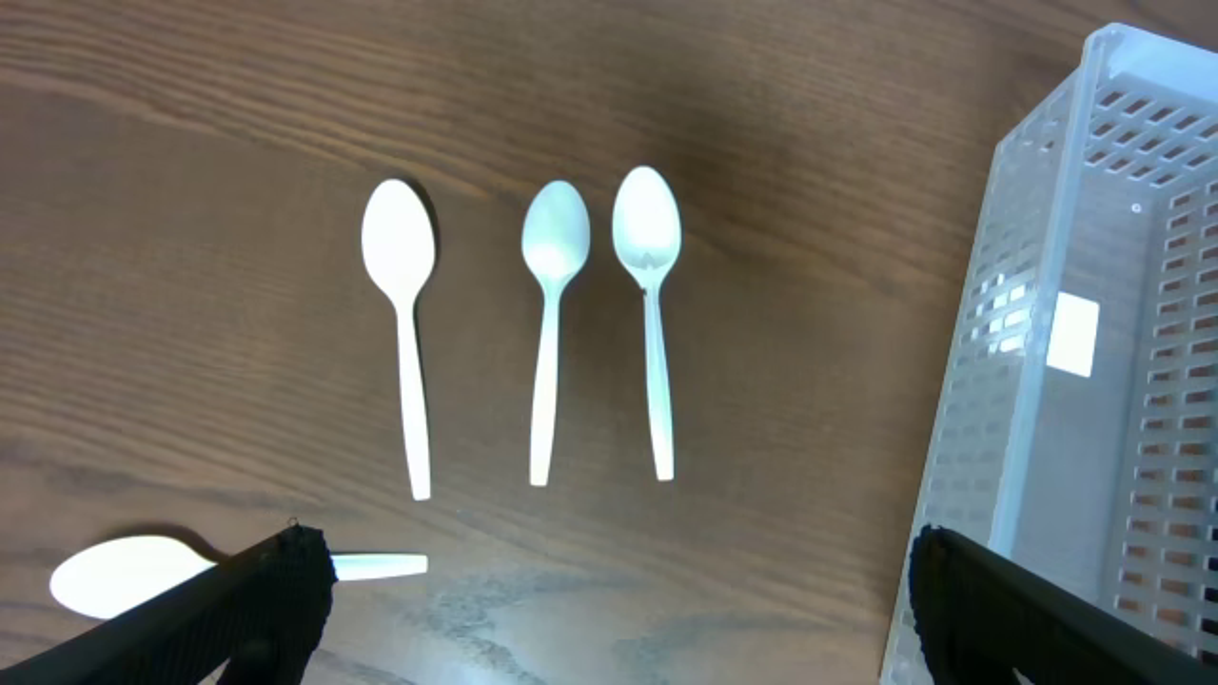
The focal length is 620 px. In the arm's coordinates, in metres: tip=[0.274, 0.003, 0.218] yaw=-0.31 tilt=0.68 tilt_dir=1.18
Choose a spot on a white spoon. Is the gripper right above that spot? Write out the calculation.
White spoon: at (400, 238)
Spot straight below the gripper: (581, 505)
Error right in the image ≈ -0.099 m
Error up in the image ≈ 0.138 m
Image right, in the arm's axes = (cos(yaw), sin(yaw)) = (cos(-0.31), sin(-0.31)) = (0.952, -0.305)
Image up, in the arm's axes = (-sin(yaw), cos(yaw)) = (0.305, 0.952)
Move = error right · image right + error up · image up = -0.099 · (0.952, -0.305) + 0.138 · (0.305, 0.952) = (-0.052, 0.162) m
Goal = tip + move = (0.274, 0.003) + (-0.052, 0.162) = (0.222, 0.165) m
Length of the move = √((-0.052)² + 0.162²) = 0.170 m
Lined up (within 0.02 m)? 0.170 ≥ 0.02, so no
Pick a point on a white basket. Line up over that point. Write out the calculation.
White basket: at (1072, 474)
Spot straight below the gripper: (581, 505)
Error right in the image ≈ 0.267 m
Error up in the image ≈ 0.016 m
Image right, in the arm's axes = (cos(yaw), sin(yaw)) = (cos(-0.31), sin(-0.31)) = (0.952, -0.305)
Image up, in the arm's axes = (-sin(yaw), cos(yaw)) = (0.305, 0.952)
Move = error right · image right + error up · image up = 0.267 · (0.952, -0.305) + 0.016 · (0.305, 0.952) = (0.259, -0.066) m
Goal = tip + move = (0.274, 0.003) + (0.259, -0.066) = (0.533, -0.063) m
Length of the move = √(0.259² + (-0.066)²) = 0.267 m
Lined up before the move (within 0.02 m)? 0.267 ≥ 0.02, so no
